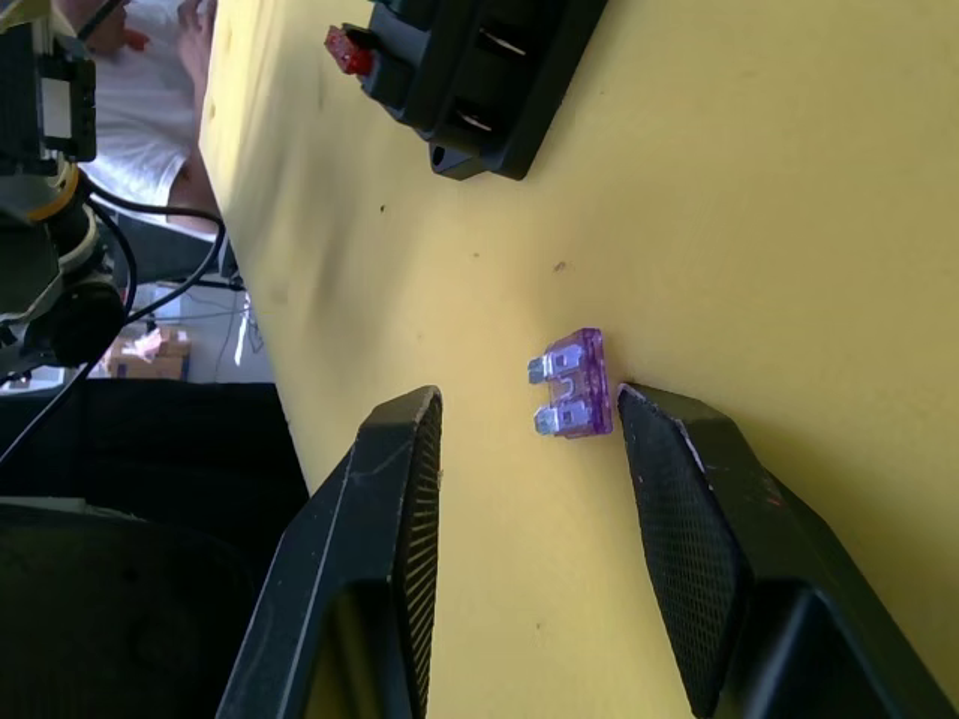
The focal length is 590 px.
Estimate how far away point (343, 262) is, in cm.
21.6
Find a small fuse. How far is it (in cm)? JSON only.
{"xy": [574, 387], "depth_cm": 10.4}
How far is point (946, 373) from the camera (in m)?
0.067
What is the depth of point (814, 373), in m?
0.078
